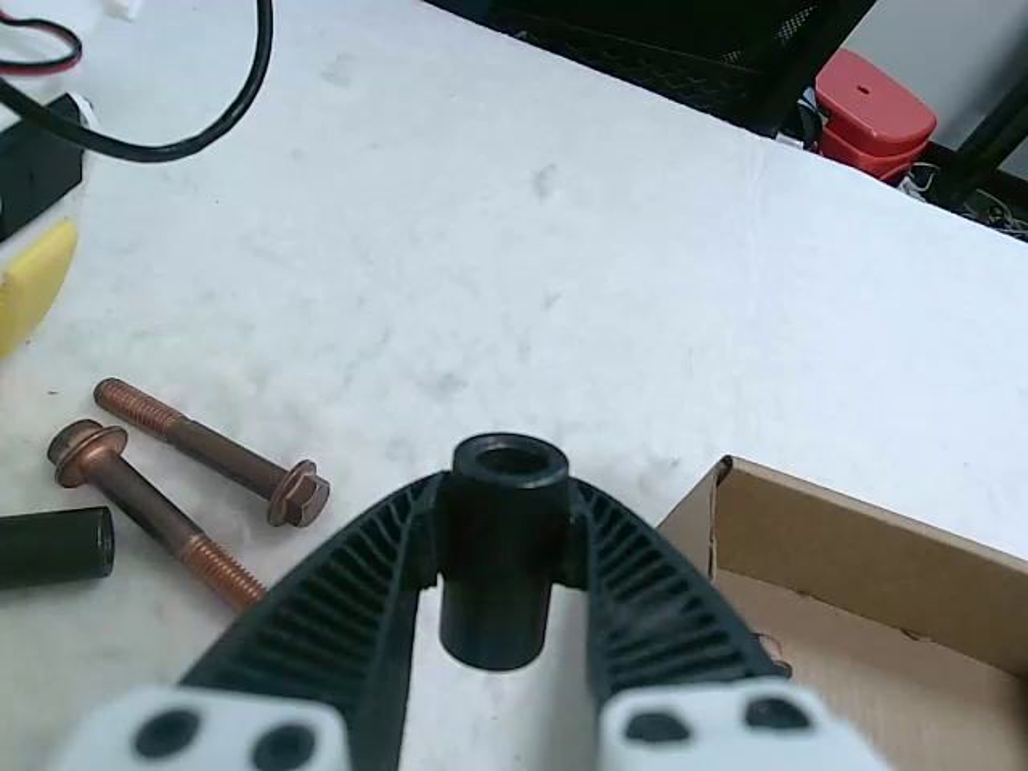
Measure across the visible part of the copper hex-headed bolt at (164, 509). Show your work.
Actual size ~ 5.8 cm
Endpoints: (59, 434), (230, 556)
Size in the image = sqrt((230 - 59)**2 + (556 - 434)**2) = 210 px
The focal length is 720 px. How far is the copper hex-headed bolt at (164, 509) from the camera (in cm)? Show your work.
Depth = focal length * actual size / size in the image = 720 * 5.8 / 210 = 19.9 cm
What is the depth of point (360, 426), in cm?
24.6
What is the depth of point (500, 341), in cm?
29.1
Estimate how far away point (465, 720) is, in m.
0.20
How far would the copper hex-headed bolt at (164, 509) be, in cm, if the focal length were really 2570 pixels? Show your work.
Depth = focal length * actual size / size in the image = 2570 * 5.8 / 210 = 71.0 cm
